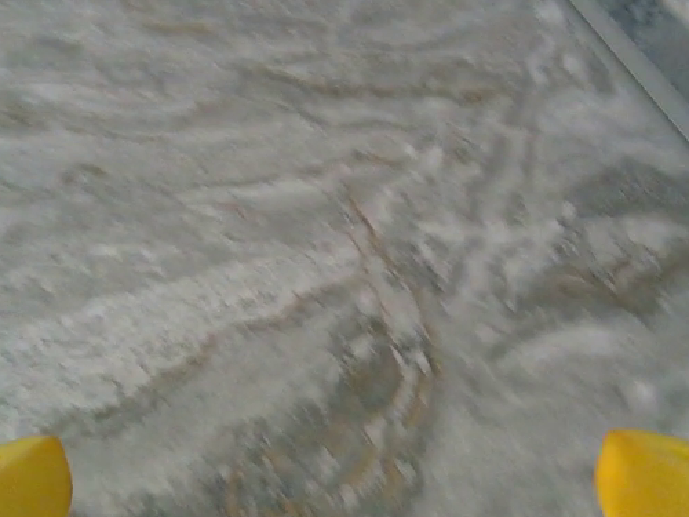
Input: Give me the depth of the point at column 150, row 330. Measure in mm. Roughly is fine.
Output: 165
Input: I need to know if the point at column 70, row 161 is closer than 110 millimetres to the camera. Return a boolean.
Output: false
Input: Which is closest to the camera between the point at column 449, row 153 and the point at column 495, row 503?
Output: point at column 495, row 503
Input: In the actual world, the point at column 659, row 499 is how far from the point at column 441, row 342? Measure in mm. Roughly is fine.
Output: 93
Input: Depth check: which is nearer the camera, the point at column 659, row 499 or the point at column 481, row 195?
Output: point at column 659, row 499
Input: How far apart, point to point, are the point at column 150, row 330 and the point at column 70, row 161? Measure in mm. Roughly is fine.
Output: 80
